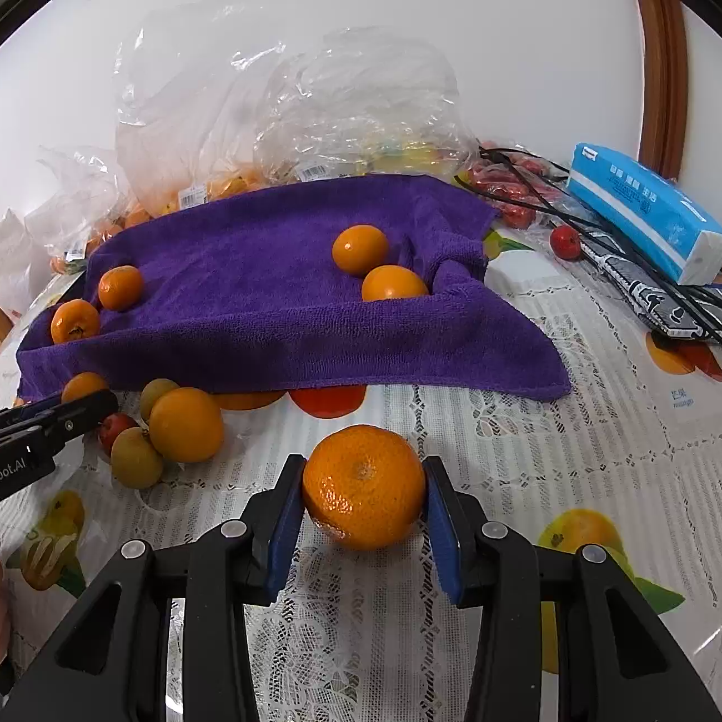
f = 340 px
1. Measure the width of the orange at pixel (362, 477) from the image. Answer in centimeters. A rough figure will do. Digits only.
4
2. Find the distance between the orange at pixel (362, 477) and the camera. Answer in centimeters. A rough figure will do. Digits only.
10
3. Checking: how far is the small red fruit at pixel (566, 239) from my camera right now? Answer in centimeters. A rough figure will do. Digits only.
21
